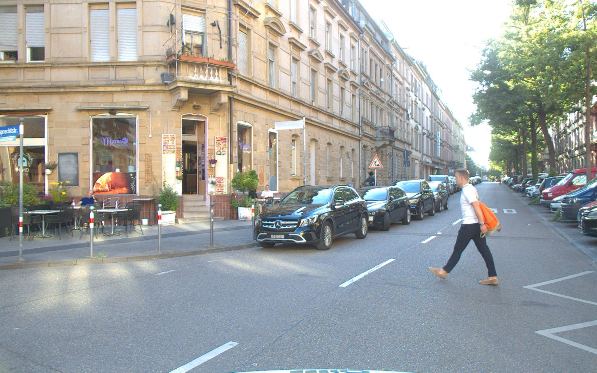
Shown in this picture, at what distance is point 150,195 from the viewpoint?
18048mm

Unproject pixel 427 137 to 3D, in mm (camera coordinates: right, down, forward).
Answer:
(18688, -6556, 75728)

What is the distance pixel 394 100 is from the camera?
5108 cm

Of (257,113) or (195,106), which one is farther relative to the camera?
(257,113)

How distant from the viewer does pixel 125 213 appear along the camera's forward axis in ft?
51.5

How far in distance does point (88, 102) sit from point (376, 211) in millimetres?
10934

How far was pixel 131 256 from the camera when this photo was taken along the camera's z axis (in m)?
11.0

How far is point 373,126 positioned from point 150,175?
27.0 m

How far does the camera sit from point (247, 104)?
20894 millimetres

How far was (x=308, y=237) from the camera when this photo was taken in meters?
11.6

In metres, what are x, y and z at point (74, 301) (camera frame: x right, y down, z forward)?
(-3.16, 1.56, 6.94)

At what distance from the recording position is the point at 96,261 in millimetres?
10652

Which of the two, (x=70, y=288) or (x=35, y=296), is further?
(x=70, y=288)

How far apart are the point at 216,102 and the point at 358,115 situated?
68.6ft

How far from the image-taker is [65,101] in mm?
18218

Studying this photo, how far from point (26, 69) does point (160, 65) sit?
4997mm

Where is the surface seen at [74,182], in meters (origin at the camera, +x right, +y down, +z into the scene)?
(-8.30, -0.02, 18.20)

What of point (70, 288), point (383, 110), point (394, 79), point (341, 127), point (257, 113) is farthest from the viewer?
point (394, 79)

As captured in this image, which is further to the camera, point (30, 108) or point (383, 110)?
point (383, 110)

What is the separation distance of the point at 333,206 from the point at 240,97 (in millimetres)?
9087

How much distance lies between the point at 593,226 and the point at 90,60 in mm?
16858

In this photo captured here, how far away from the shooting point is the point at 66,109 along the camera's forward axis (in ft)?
59.7

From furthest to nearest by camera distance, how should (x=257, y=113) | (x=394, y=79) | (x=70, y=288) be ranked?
(x=394, y=79) → (x=257, y=113) → (x=70, y=288)
